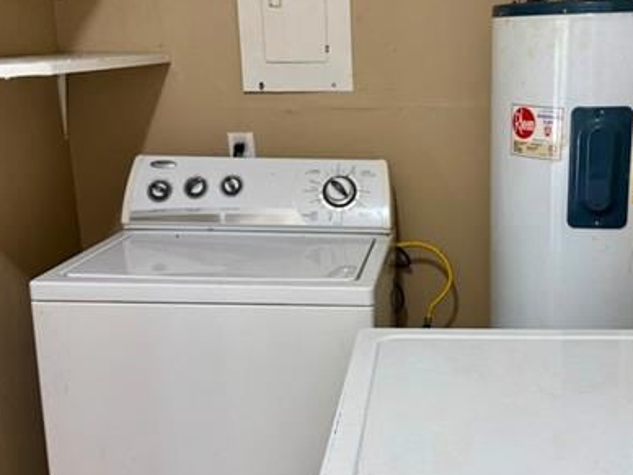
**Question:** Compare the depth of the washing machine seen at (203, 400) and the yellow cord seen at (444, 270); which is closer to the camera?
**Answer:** Should be the washing machine.

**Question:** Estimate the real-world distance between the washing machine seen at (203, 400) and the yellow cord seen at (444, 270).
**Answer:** roughly 90.3 cm

